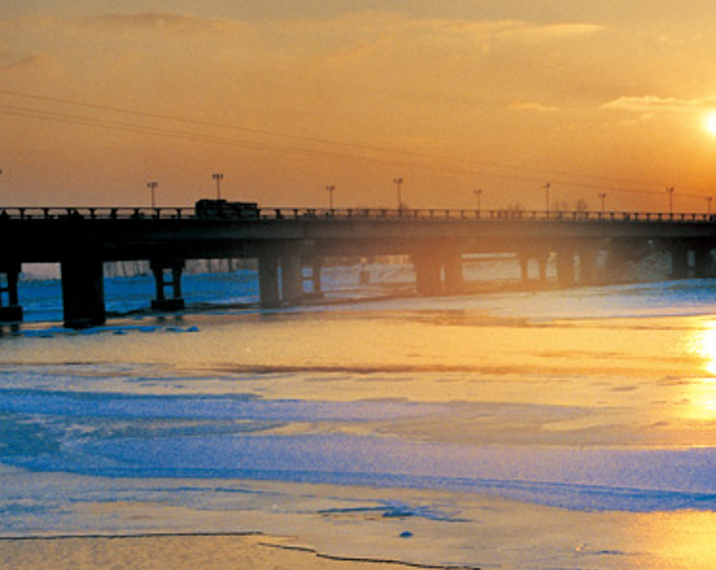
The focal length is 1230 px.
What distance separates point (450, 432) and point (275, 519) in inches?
305

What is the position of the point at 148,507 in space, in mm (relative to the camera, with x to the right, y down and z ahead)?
(-3132, 3378, 18981)

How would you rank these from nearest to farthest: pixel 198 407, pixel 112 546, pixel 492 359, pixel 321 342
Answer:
pixel 112 546, pixel 198 407, pixel 492 359, pixel 321 342

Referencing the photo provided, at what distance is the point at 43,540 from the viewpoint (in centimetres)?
1718

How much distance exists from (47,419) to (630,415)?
1420 cm

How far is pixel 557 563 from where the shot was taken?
557 inches

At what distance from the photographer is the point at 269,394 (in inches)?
1348

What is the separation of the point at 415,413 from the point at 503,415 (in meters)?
2.22

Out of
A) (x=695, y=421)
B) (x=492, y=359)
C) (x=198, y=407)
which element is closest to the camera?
(x=695, y=421)

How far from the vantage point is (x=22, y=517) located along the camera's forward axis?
1876cm

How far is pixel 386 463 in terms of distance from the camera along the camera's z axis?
2149cm

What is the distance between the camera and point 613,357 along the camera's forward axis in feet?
140

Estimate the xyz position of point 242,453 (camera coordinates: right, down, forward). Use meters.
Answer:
(-2.16, 3.22, 23.68)

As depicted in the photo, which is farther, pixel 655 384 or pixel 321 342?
pixel 321 342

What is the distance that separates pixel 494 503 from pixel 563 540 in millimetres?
2539

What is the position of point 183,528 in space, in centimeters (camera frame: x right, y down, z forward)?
(-240, 339, 1735)

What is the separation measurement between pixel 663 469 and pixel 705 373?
1692 centimetres

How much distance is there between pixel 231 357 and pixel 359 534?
3411 centimetres

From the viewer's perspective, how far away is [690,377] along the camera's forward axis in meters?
34.6

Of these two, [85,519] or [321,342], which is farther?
[321,342]

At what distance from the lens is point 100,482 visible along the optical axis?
70.2ft

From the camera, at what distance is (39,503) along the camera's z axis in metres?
19.7
